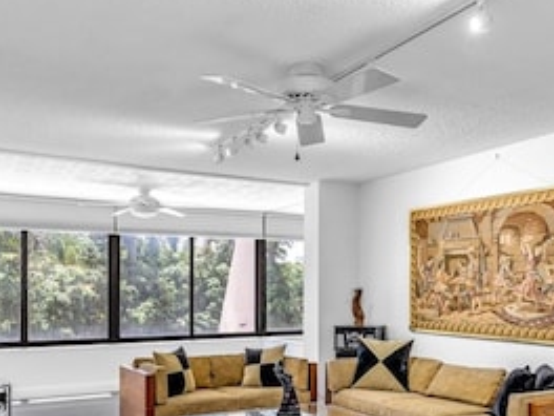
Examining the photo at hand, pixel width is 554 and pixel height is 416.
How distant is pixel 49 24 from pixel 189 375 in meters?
3.59

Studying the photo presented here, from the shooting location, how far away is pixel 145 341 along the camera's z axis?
8.95 metres

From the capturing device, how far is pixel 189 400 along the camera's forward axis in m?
5.36

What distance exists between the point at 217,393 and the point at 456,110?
3.26 meters

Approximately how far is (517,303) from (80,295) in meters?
6.01

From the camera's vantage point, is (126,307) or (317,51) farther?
(126,307)

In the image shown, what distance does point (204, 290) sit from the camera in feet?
31.5

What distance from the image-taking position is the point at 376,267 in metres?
6.76

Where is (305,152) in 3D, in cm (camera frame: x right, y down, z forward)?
(26, -46, 563)

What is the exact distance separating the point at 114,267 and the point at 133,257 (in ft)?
1.06

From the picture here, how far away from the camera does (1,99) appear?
4.20 meters

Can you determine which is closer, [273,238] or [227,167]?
[227,167]

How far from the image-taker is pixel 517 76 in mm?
3644

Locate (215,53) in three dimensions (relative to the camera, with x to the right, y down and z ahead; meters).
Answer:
(-0.31, -0.77, 3.37)

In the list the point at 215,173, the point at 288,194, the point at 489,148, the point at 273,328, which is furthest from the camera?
the point at 273,328

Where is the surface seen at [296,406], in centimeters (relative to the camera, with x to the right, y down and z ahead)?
(15, 148, 445)

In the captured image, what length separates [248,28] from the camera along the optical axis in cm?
305

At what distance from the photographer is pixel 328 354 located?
6646 mm

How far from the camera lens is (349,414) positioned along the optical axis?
5.37 m

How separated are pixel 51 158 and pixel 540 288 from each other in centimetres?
444

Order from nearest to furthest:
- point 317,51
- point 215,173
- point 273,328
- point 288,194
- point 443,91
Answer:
point 317,51, point 443,91, point 215,173, point 288,194, point 273,328

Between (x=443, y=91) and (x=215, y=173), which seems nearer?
(x=443, y=91)

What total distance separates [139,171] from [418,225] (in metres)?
2.85
